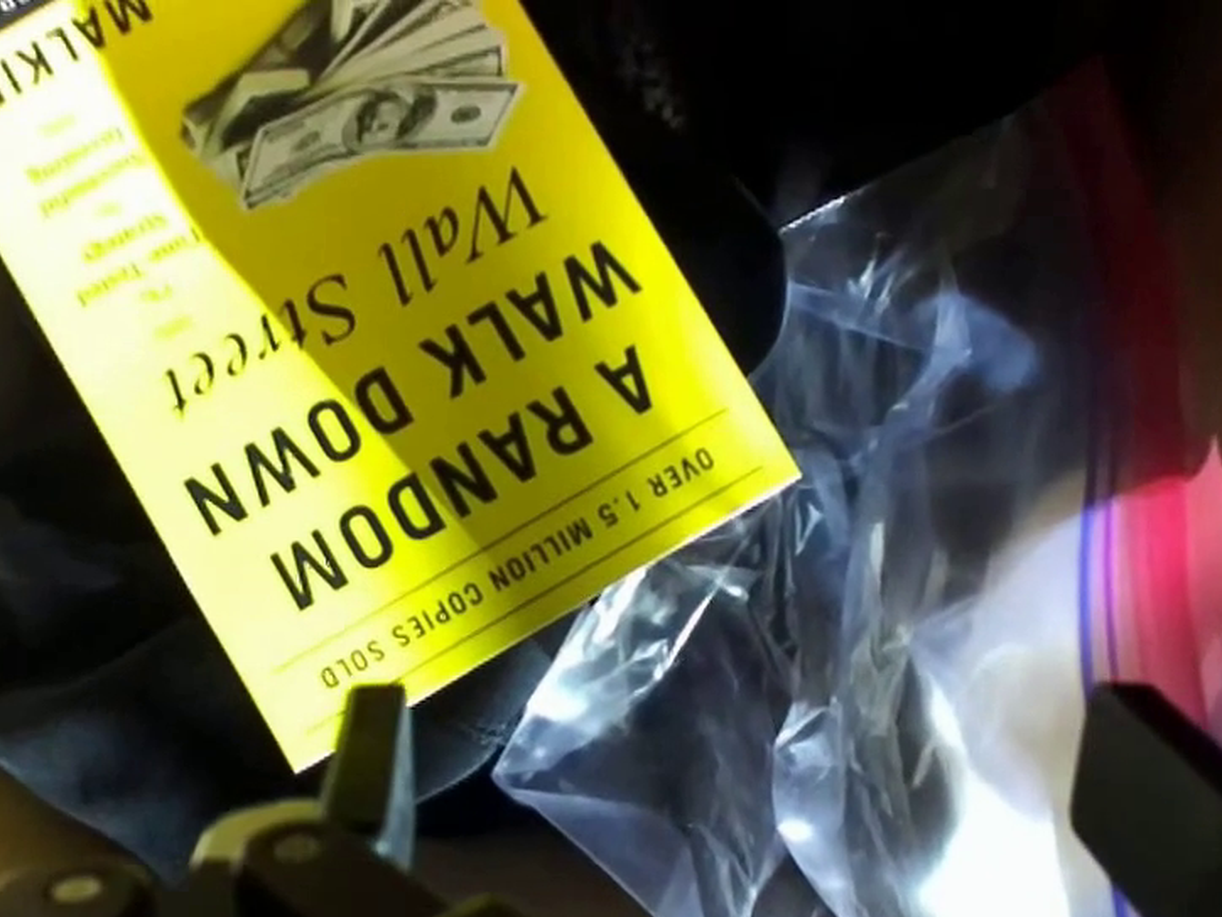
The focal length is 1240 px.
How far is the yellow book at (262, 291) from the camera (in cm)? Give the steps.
Physical size ≈ 13.7 cm
Endpoints: (84, 394), (579, 108)
Apparent size = √((579 - 84)² + (394 - 108)²) = 572 px
Depth = focal length × physical size / apparent size = 1240 × 13.7 / 572 = 29.7 cm
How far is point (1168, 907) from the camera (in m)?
0.139
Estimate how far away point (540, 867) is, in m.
0.428
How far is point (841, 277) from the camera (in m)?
0.352
